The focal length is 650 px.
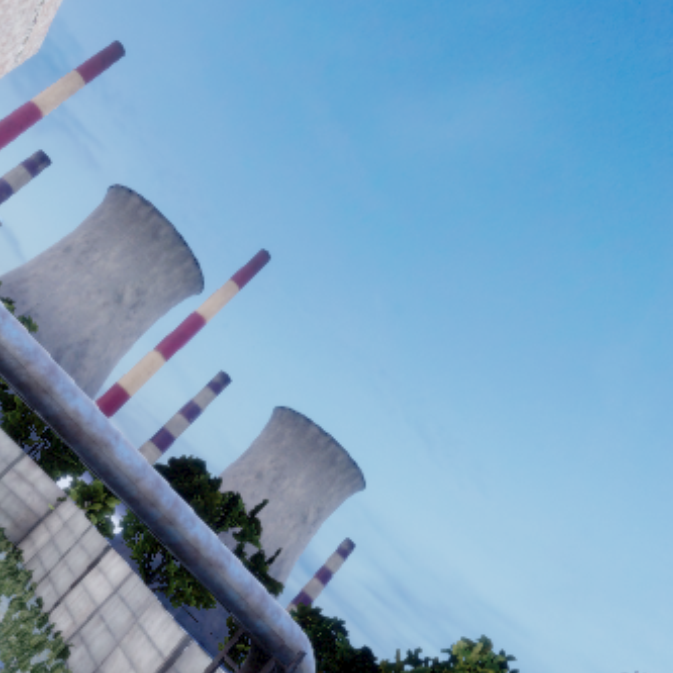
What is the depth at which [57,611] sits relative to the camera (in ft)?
79.7

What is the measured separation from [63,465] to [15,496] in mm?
4794

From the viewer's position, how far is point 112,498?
113ft

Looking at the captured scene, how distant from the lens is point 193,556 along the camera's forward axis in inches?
332

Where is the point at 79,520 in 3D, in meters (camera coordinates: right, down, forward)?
(-12.56, 8.94, 29.45)

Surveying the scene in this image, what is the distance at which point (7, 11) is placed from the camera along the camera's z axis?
13.1 meters

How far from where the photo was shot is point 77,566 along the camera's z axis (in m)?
26.1

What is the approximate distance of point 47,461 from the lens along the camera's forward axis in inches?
1393

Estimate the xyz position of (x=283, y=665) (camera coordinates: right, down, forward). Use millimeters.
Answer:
(-835, 4757, 9217)

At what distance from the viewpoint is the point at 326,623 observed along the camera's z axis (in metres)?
24.7

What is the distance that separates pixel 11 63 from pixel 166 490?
1520 cm

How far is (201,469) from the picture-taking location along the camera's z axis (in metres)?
29.1

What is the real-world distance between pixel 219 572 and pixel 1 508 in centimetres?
2802

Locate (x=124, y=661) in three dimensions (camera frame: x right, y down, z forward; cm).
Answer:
(-688, 1042, 1960)

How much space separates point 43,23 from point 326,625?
876 inches

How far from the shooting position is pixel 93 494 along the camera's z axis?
110ft
